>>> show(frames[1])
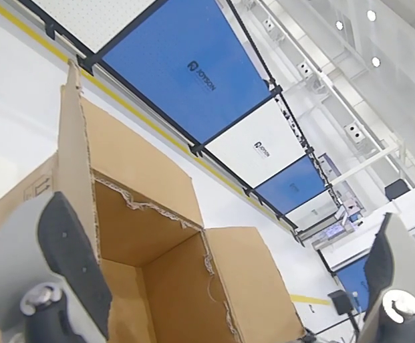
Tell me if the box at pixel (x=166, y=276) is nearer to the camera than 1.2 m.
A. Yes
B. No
A.
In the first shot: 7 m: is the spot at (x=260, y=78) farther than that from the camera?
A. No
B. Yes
A.
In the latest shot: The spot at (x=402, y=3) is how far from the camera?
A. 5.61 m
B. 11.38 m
A.
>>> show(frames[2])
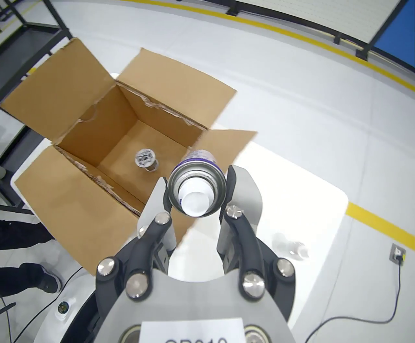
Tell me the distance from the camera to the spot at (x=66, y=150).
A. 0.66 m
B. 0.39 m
B.
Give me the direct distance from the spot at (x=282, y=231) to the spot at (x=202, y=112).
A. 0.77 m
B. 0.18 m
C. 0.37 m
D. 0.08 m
C.
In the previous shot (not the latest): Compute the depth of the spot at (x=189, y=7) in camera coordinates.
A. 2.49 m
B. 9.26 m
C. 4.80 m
A.
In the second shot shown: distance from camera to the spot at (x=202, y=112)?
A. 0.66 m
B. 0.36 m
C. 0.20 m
B.
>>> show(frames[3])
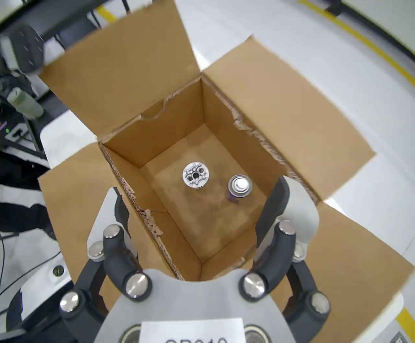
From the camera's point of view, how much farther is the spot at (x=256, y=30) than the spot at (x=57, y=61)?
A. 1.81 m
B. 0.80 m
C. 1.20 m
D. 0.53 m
C.
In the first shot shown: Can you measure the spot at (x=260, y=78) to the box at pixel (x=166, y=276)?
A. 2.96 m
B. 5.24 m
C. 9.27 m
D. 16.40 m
A.
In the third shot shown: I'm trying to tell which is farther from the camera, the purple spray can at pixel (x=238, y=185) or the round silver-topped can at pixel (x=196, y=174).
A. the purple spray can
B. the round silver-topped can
B.
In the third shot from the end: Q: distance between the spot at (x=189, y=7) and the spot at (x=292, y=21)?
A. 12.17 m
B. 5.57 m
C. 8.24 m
B.
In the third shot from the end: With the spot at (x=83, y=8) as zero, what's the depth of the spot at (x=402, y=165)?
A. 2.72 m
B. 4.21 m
B.
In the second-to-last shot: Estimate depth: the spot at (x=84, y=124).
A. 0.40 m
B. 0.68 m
A.
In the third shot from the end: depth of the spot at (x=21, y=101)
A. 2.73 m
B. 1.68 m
B.
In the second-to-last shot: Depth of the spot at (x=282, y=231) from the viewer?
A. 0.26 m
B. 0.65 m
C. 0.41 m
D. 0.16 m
C.
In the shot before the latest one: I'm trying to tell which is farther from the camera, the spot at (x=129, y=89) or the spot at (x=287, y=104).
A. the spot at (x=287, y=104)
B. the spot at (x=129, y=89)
A.
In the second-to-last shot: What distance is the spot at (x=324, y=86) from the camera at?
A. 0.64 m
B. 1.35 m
B.
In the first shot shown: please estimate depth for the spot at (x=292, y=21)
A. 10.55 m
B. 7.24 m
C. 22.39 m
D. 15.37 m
B.
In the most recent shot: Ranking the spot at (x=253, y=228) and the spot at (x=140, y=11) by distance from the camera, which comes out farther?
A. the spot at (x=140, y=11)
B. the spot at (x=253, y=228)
B.
